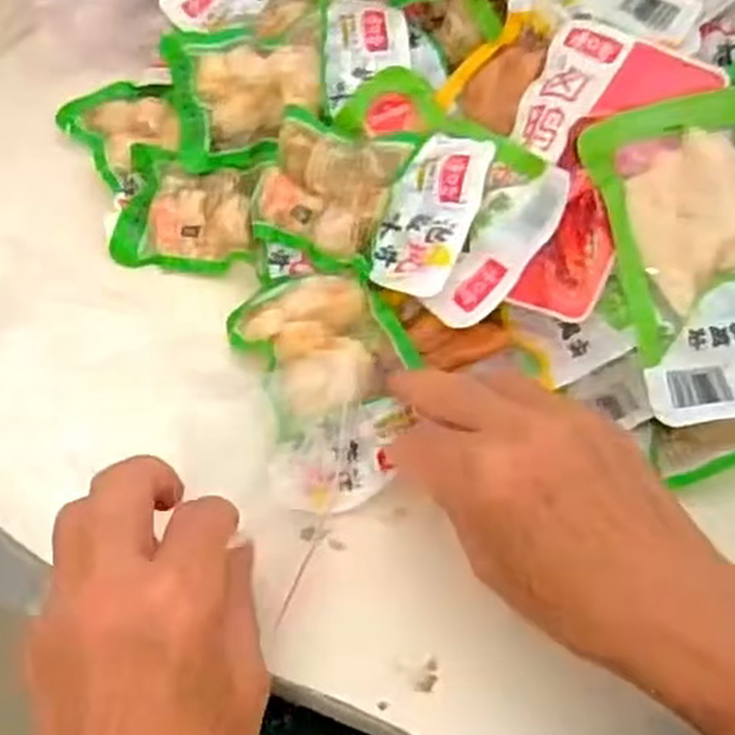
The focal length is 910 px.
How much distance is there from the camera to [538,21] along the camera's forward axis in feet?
1.461

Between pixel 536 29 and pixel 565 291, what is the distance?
137 mm

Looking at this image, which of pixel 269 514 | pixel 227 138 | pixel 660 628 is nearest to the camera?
pixel 660 628

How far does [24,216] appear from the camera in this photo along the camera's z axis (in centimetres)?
48.6

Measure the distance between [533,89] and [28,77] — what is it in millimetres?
299

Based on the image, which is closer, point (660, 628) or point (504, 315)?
point (660, 628)

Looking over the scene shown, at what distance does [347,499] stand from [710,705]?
15.6cm

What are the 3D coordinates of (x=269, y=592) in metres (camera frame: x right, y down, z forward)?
(-0.039, 0.088, 0.349)

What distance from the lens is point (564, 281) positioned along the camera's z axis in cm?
40.0

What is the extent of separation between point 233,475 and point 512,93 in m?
0.228

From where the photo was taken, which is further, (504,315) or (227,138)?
(227,138)

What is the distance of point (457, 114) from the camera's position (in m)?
0.455

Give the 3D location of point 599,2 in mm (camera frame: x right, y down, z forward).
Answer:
(110, -175, 453)

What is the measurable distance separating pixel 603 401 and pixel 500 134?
0.135m

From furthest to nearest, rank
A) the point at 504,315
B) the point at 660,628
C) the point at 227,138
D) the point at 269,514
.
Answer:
the point at 227,138, the point at 504,315, the point at 269,514, the point at 660,628

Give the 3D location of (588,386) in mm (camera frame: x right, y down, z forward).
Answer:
(94, 9, 404)

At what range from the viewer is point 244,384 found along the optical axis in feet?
1.283

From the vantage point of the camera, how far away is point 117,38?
53.7 centimetres

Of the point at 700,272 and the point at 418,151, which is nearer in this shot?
the point at 700,272

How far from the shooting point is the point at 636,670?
297 mm

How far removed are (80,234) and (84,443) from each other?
0.536 ft

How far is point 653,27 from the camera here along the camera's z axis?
1.468 feet

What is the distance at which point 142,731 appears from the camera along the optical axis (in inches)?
10.38
